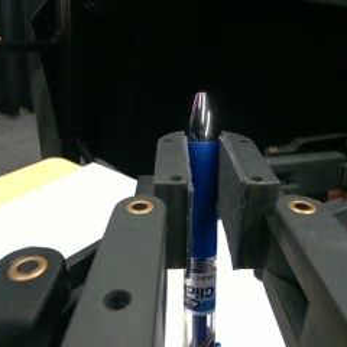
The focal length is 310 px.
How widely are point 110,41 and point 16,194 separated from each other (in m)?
0.84

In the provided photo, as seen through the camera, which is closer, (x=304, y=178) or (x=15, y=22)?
(x=304, y=178)

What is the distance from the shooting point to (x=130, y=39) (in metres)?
1.08

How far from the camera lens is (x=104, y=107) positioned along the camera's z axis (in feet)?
4.14

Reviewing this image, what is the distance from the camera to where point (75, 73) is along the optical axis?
1.28 m

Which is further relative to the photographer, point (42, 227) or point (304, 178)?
point (42, 227)

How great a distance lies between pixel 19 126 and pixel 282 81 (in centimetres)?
202.6

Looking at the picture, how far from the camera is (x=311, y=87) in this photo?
2.665 feet

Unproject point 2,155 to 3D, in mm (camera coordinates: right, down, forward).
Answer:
(-1013, -107, 1873)

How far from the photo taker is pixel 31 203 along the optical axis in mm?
449

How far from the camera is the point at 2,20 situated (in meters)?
2.11

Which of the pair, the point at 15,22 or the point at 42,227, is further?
the point at 15,22

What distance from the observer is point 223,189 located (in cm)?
9.4

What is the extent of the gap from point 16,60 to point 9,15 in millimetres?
291

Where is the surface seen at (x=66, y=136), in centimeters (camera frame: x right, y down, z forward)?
(-46.7, -16.2, 139.3)

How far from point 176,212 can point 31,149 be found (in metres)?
2.12

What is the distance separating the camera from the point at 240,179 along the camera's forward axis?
3.04 inches
